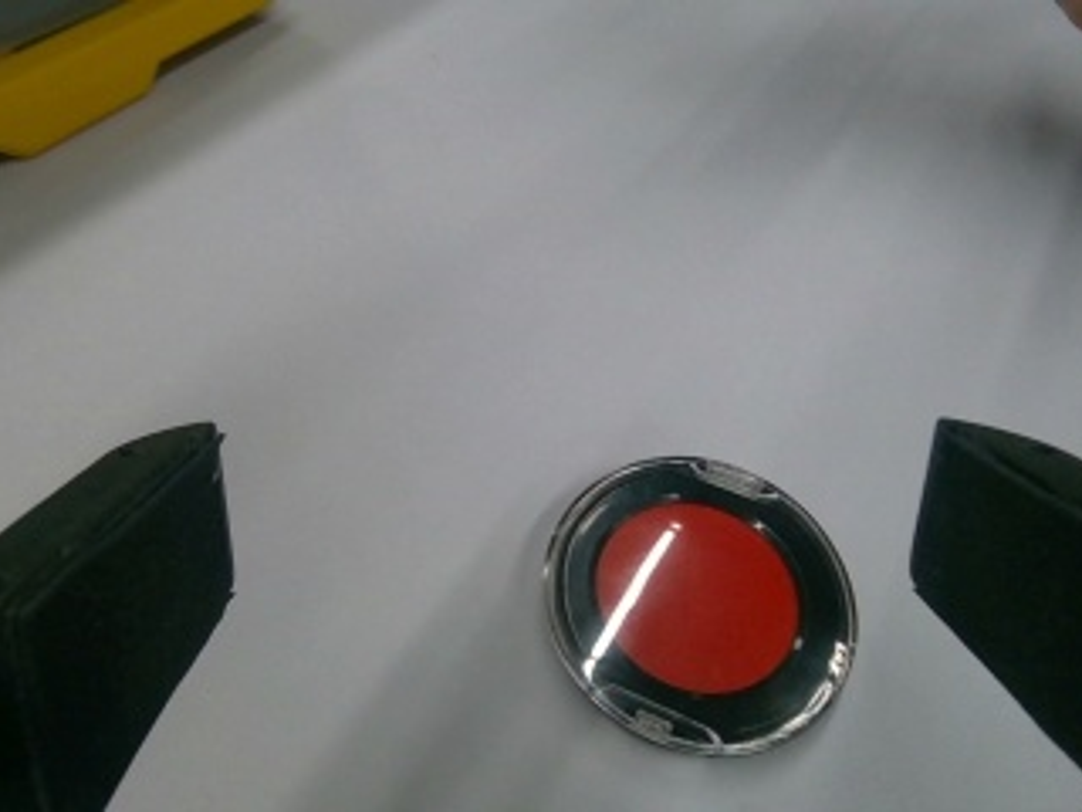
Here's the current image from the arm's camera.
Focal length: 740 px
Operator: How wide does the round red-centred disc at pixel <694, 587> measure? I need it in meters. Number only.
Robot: 0.039
